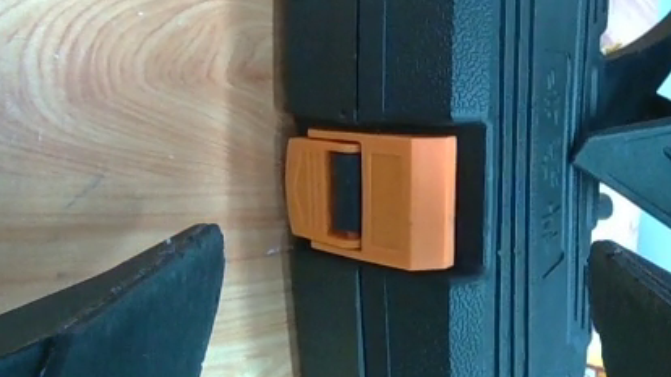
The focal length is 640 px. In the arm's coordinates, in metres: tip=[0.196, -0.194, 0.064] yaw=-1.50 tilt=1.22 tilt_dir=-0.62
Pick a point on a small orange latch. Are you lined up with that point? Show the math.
Small orange latch: pixel (407, 172)
Going straight down, the gripper lands at: (222, 225)
Gap right in the image ~ 0.018 m
Gap up in the image ~ 0.017 m
Image right, in the arm's axes = (cos(yaw), sin(yaw)) = (cos(-1.50), sin(-1.50)) = (0.071, -0.997)
Image up, in the arm's axes = (-sin(yaw), cos(yaw)) = (0.997, 0.071)
Move = gap right * image right + gap up * image up = 0.018 * (0.071, -0.997) + 0.017 * (0.997, 0.071) = (0.018, -0.017) m
New position = tip + move = (0.196, -0.194) + (0.018, -0.017) = (0.214, -0.211) m
Distance to move = sqrt(0.018**2 + (-0.017)**2) = 0.025 m
Lined up (within 0.02 m)? 0.025 >= 0.02, so no
